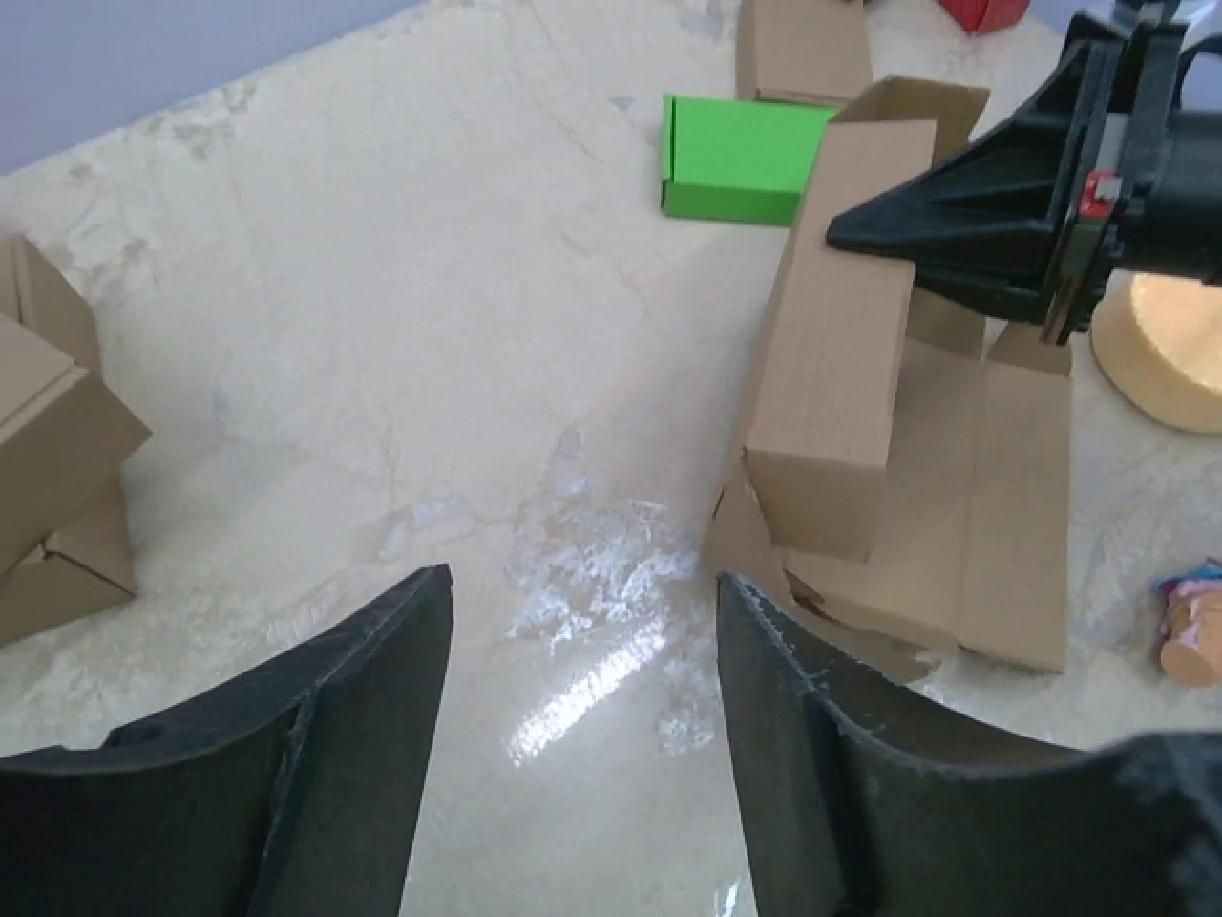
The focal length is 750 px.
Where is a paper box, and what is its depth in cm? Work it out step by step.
Position in the image: (804, 48)
Opposite edges: (737, 51), (867, 51)
Size in the image = 867 − 737 = 130 px
Physical size ≈ 9.1 cm
Depth = focal length × physical size / size in the image = 750 × 9.1 / 130 = 52.5 cm
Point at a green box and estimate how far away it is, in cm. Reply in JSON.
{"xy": [736, 157], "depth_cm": 46.5}
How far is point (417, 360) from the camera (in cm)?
41.5
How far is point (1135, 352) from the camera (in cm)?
41.6
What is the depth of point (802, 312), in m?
0.28
